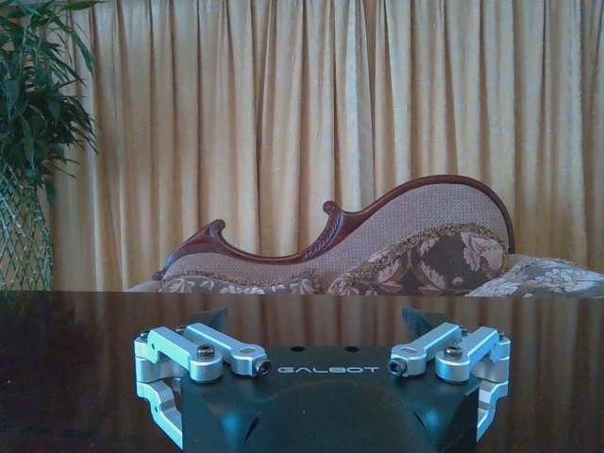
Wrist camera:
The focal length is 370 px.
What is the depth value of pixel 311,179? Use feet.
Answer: 7.5 feet
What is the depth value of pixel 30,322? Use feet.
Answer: 1.6 feet
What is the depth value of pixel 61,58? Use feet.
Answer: 7.3 feet
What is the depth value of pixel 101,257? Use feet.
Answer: 8.1 feet
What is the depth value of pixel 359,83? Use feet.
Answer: 7.3 feet
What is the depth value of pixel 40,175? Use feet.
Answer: 6.2 feet
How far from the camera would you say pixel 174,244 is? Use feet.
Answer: 8.0 feet
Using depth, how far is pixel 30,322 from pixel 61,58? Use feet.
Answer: 7.8 feet
